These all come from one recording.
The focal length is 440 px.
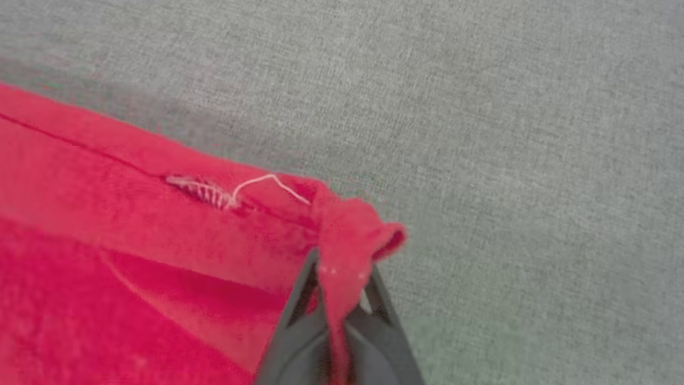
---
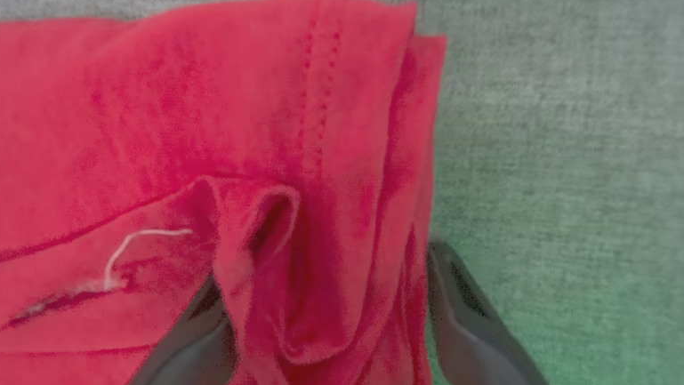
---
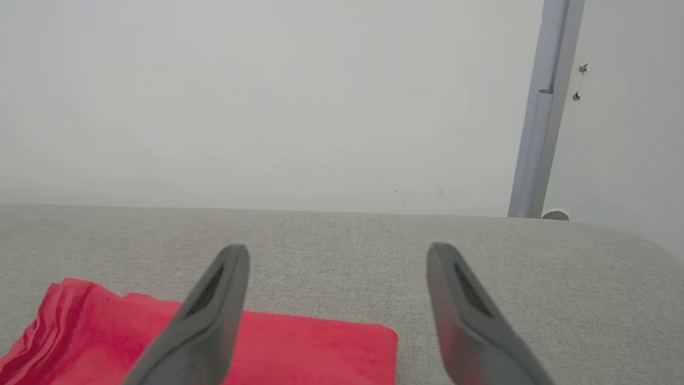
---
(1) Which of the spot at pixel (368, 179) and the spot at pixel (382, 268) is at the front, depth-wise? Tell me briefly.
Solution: The spot at pixel (382, 268), by the look of it.
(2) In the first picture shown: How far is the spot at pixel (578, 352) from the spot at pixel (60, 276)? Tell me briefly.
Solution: About 7.5 in, straight-line.
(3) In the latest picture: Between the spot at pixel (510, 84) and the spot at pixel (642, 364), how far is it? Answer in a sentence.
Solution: I'd say 15.2 in.
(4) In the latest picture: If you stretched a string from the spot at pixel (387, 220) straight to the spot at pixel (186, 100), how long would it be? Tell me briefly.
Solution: ~13.7 in
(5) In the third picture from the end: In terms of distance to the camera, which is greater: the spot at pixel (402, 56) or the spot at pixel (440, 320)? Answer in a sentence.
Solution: The spot at pixel (402, 56) is the more distant one.
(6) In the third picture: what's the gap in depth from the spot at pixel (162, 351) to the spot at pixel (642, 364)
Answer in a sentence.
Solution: I'd say 8.6 in.
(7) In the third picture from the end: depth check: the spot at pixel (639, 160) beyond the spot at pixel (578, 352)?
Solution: Yes.
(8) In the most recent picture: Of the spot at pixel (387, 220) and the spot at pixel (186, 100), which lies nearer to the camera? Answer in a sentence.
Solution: The spot at pixel (387, 220) sits closer.
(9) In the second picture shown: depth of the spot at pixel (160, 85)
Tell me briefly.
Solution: Close to 3.8 in.
